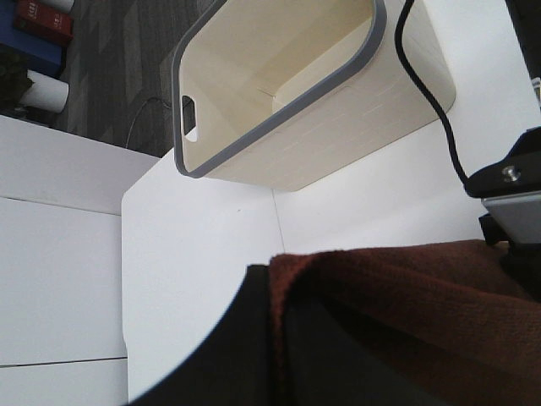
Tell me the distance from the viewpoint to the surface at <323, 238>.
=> Roughly 0.648 metres from the viewpoint.
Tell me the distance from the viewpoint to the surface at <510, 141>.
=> Roughly 0.478 metres from the viewpoint.
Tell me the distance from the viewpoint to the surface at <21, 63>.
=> Roughly 3.833 metres from the viewpoint.
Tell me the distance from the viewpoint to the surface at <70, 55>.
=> Roughly 4.420 metres from the viewpoint.
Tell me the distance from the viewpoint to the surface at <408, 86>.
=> Roughly 0.472 metres from the viewpoint.
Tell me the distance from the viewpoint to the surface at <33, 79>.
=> Roughly 3.961 metres from the viewpoint.
